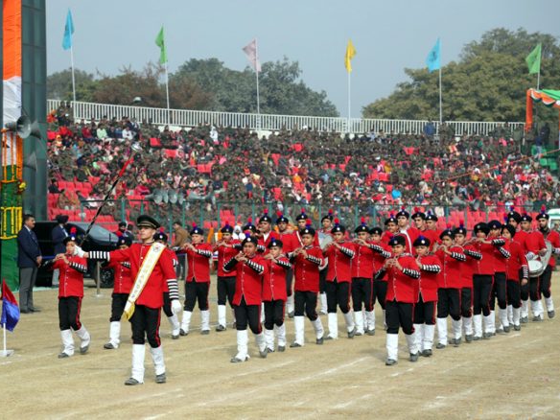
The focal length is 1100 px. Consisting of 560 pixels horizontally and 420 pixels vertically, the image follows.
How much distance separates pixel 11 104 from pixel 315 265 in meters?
17.3

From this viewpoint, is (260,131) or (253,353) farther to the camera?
(260,131)

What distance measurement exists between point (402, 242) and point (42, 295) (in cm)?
1486

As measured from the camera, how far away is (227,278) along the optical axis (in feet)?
63.6

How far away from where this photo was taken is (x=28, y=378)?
1389 centimetres

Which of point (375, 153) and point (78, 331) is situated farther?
point (375, 153)

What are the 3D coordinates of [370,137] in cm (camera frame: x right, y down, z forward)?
(467, -373, 5667)

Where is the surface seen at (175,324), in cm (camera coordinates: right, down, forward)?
(-176, 194, 1852)

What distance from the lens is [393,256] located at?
51.8 feet

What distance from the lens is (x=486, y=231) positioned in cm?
1953

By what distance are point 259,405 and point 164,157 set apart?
35.8m

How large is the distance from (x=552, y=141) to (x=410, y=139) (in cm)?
946

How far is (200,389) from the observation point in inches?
503

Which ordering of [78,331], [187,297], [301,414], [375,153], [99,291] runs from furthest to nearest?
1. [375,153]
2. [99,291]
3. [187,297]
4. [78,331]
5. [301,414]

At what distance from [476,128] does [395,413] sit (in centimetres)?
5242

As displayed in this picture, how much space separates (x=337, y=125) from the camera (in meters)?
59.0

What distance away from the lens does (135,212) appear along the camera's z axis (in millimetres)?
35809

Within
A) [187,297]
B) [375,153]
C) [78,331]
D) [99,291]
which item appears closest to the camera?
[78,331]

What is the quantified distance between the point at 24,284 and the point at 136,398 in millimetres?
11488

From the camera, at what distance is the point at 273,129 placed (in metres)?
56.6

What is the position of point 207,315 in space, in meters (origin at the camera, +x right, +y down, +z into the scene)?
(-1.29, 1.87, 19.53)

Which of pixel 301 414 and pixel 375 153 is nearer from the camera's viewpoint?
pixel 301 414

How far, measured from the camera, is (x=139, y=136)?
47820 millimetres
